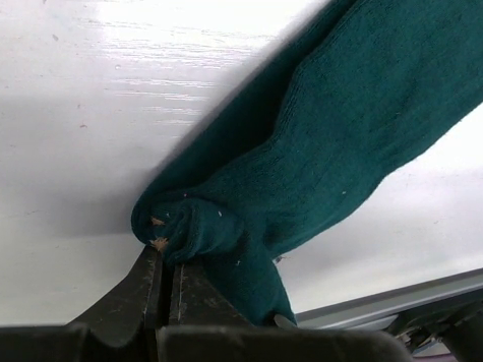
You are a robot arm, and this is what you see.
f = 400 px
Operator: does the gripper's pointing line pass within 4 centimetres of the dark teal sock
Yes or no?
Robot: no
Operator: What's the approach distance from the fingertips to the dark teal sock? Reply in plain English.
Robot: Depth-wise, along the approach, the dark teal sock lies in front of the fingers by 3.6 centimetres.
